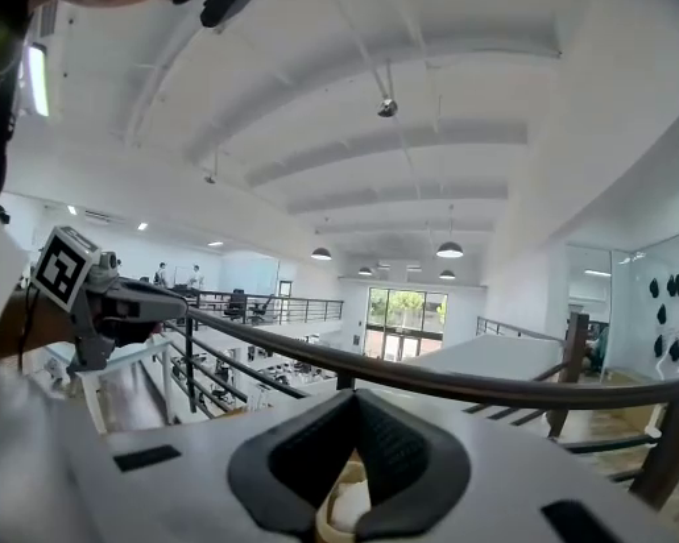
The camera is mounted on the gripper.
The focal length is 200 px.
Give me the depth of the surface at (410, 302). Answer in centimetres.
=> 691.6cm or so.
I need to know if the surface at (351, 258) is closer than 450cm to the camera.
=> nope
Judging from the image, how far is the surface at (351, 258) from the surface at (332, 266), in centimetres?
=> I'd say 87.8cm.
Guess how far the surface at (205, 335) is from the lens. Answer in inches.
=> It's about 151.5in away.
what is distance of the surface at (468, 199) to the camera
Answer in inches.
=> It's roughly 138.4in from the lens.
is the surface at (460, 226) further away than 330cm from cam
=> yep
